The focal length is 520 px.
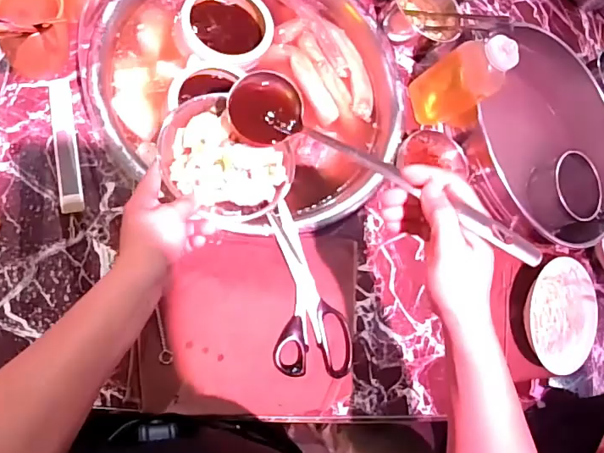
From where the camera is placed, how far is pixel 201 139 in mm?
574

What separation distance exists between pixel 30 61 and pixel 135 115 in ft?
0.54

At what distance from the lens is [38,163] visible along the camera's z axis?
22.71 inches

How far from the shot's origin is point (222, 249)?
63.2 centimetres

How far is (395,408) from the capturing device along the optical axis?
693 millimetres

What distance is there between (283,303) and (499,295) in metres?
0.37

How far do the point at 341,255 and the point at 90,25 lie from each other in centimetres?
44.8

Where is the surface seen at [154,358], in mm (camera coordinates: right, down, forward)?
(-171, 155, 580)

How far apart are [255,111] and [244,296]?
22.7cm

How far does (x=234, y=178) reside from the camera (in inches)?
22.40

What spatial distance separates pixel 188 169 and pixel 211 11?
11.63 inches

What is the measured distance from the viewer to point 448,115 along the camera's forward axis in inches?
29.51

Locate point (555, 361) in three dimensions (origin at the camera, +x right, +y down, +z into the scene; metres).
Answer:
(0.426, 0.199, 0.759)

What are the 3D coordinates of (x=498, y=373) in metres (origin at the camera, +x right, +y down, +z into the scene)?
(0.170, 0.114, 0.403)

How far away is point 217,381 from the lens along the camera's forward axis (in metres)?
0.60

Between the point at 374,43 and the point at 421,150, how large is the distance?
17.8 cm

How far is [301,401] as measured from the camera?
0.64 meters

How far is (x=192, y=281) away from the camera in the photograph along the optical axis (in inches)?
24.10
